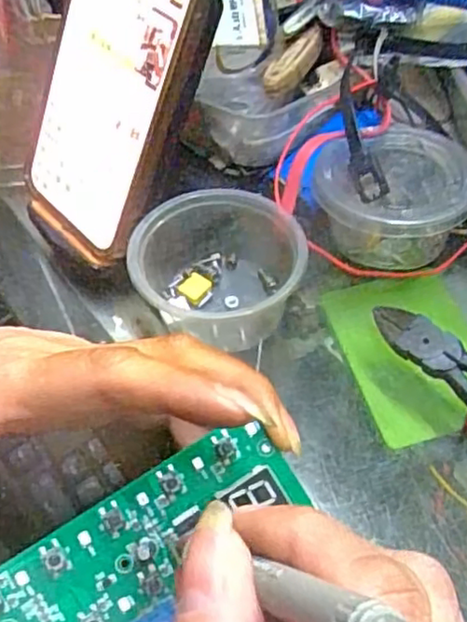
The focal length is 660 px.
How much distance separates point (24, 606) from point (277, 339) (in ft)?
0.623

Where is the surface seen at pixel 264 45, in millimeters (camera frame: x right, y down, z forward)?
(16, -138, 349)

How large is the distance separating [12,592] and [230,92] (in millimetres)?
255

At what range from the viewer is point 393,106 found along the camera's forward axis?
13.84 inches

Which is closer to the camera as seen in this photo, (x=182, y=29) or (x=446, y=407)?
(x=182, y=29)

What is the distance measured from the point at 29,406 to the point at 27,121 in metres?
0.203

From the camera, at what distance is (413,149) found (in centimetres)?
33.8

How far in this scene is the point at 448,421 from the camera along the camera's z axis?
0.309m

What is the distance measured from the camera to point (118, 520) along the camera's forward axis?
0.221 meters

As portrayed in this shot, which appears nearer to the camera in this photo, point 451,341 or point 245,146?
point 451,341

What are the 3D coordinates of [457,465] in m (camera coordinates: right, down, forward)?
(0.104, 0.072, 0.300)

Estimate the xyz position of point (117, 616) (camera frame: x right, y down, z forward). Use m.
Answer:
(-0.037, 0.099, 0.214)

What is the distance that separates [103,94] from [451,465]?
0.231 meters

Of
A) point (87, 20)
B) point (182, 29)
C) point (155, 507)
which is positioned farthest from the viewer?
point (87, 20)

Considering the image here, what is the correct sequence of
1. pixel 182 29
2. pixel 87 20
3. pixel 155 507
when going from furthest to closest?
pixel 87 20
pixel 182 29
pixel 155 507

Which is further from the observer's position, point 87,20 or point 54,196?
point 54,196

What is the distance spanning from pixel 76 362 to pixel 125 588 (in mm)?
76

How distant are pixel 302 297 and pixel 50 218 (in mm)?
137

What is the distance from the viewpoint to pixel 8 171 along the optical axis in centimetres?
38.4

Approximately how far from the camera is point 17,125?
36.6 centimetres

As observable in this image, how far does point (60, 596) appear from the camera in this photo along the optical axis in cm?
21.4

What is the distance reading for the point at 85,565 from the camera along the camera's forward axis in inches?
8.52

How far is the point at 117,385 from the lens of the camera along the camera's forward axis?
0.670ft
